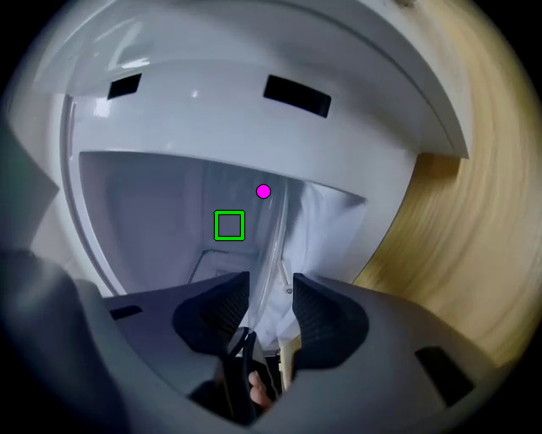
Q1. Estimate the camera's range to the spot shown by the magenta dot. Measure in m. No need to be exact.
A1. 0.33 metres.

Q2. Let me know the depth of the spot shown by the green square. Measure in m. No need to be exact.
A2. 0.37 metres.

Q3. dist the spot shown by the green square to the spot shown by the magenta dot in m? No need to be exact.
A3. 0.15 metres.

